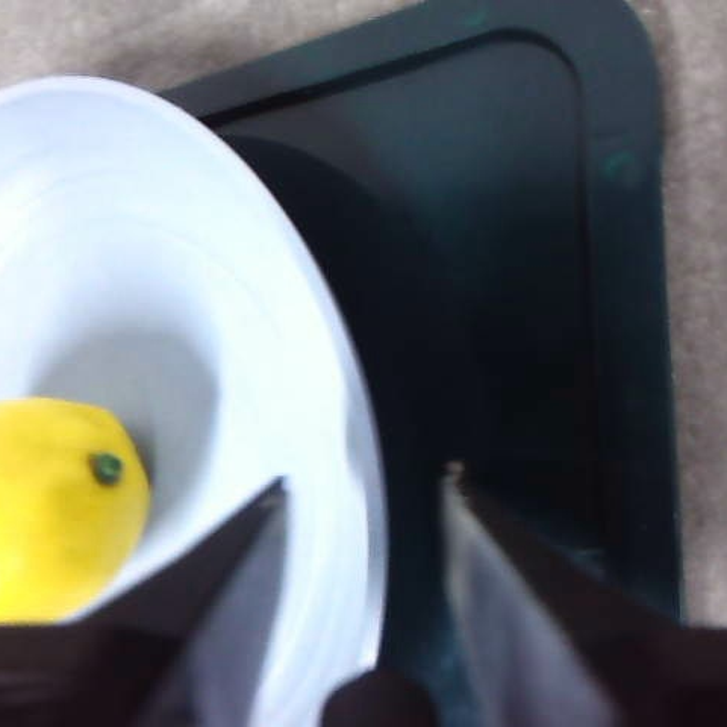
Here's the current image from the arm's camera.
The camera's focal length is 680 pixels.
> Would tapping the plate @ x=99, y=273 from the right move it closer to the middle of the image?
no
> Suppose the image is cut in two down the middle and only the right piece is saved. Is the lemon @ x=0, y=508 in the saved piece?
no
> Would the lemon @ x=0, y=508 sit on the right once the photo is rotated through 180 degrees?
yes
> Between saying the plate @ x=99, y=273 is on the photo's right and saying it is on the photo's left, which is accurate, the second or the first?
the second
